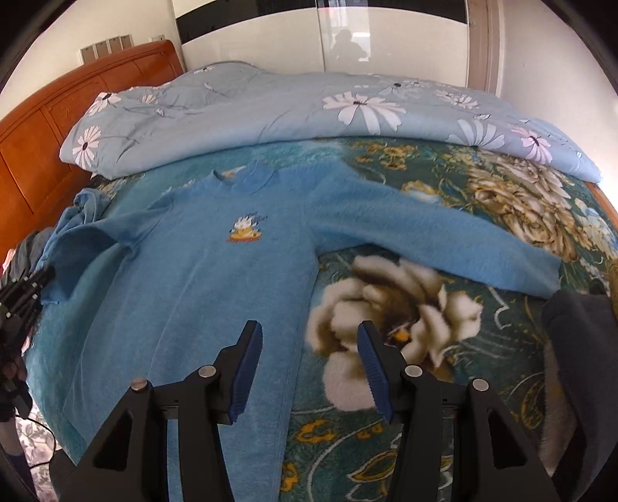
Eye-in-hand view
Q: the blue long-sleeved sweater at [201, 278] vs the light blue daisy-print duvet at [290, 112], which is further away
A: the light blue daisy-print duvet
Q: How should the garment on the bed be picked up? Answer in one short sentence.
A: Pinch a fold of the fabric gently and lift slowly, taking care not to grab the bed cover underneath.
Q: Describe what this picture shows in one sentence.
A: A blue long-sleeved garment is spread out on a flower-patterned bed, with black gripper fingers reaching in from the bottom of the view.
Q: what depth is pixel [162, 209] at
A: approx. 14.3 inches
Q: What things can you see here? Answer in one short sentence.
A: I can see a blue long-sleeved top, a green floral bed cover, a folded light blue duvet, a wooden headboard and black gripper jaws.
